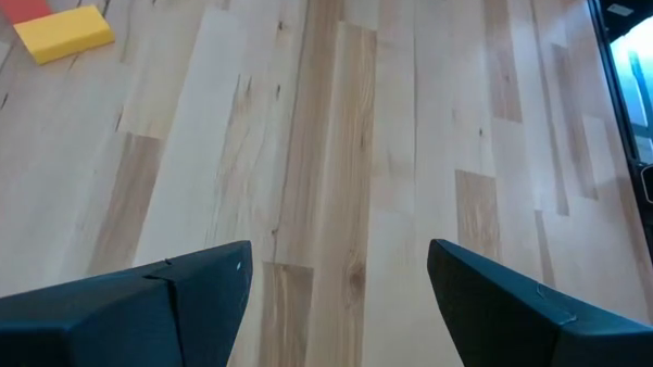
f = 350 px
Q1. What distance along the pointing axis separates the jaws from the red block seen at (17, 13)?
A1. 20.9 cm.

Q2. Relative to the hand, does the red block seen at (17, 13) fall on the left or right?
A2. Left.

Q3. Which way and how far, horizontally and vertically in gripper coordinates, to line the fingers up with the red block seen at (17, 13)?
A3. 24.0 cm left and 9.7 cm up.

